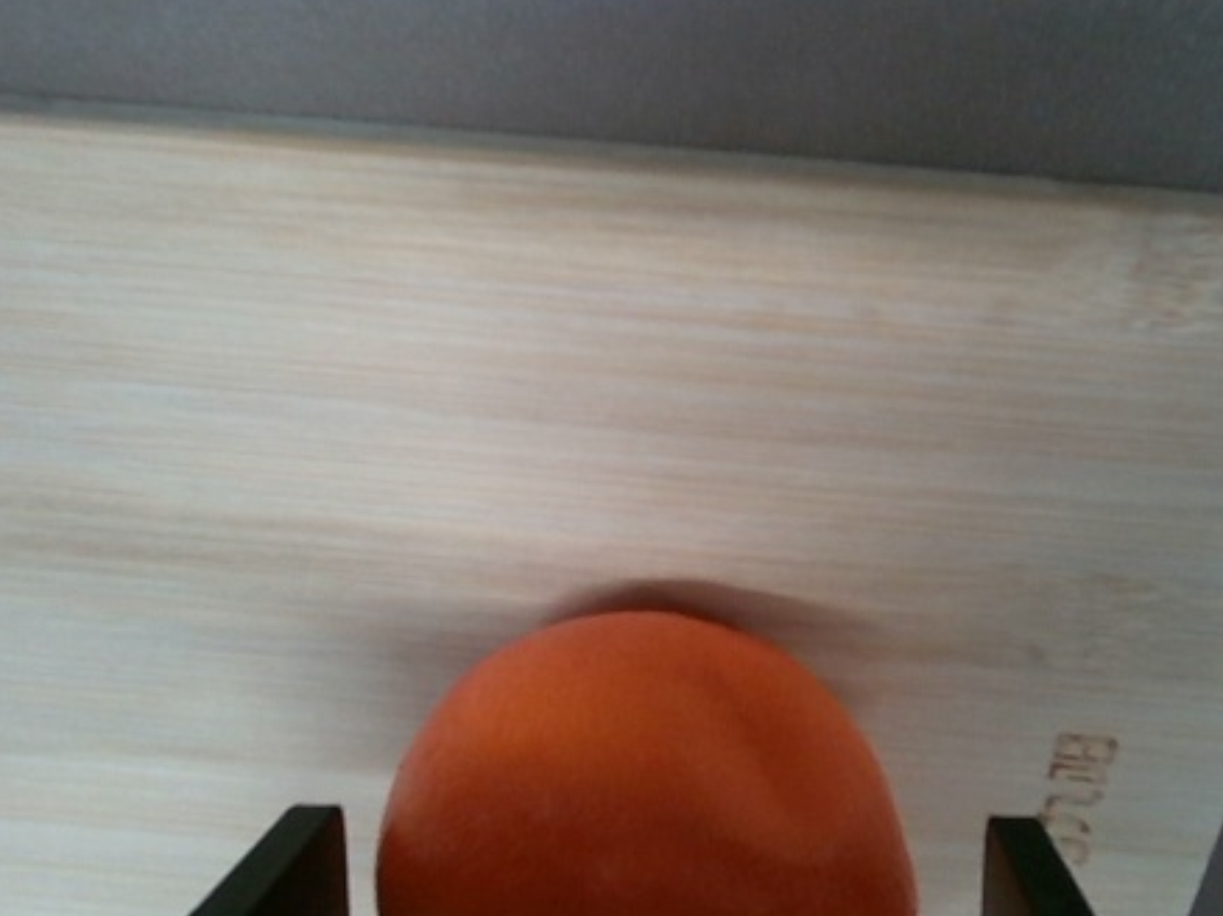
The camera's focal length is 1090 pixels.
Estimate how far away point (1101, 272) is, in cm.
14.2
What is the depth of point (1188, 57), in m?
0.14
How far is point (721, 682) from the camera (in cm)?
14.3
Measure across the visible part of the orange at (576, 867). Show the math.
True size ≈ 6.8 cm
Edge pixels: (378, 867), (908, 867)
Size in the image = 908 − 378 = 530 px
